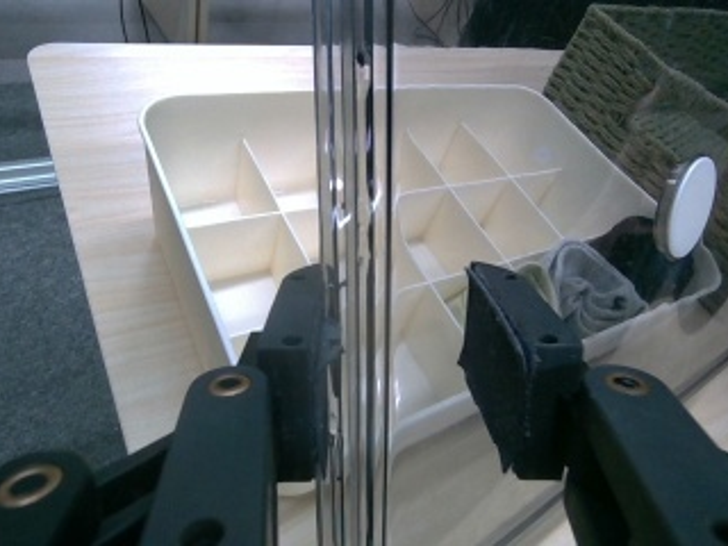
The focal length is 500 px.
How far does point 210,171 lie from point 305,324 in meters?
0.241

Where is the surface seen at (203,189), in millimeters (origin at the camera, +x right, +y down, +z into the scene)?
(-98, -51, 299)

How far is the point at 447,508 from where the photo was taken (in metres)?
0.237

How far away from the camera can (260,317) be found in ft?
0.886

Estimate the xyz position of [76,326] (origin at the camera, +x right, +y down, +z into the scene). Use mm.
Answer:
(-534, 99, 899)

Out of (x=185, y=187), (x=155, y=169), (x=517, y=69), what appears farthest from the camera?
(x=517, y=69)

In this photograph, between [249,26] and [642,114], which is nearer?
[642,114]

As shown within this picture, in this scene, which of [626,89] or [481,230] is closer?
[481,230]

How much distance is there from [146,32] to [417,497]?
5.324 ft

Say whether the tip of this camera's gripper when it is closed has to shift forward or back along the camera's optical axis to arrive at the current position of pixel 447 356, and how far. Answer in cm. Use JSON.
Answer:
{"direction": "forward", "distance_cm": 14.6}

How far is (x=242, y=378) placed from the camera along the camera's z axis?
69mm

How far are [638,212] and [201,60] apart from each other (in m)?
0.359

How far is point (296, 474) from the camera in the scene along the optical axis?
0.073m

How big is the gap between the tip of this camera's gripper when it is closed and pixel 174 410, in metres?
0.160

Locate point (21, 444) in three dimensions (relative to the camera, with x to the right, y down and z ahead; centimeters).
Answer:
(-53.8, 27.0, 75.7)

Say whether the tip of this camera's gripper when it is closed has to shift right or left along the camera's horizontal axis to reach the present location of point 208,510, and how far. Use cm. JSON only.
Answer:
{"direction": "left", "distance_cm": 2.2}

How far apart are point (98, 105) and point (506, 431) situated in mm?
364

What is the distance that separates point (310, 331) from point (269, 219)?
0.191 metres

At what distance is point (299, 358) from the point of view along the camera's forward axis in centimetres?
7.1

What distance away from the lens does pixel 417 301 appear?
0.867ft

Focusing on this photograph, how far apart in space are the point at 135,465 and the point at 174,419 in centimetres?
18.0

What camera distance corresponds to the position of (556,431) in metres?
0.076

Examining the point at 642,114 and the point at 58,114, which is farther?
the point at 642,114

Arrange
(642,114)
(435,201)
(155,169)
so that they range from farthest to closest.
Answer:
(642,114)
(435,201)
(155,169)

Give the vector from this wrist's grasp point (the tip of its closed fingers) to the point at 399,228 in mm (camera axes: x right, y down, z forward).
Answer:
(16, -37, 210)

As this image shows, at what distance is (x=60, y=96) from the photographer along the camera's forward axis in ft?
1.104

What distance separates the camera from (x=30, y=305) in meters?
0.894
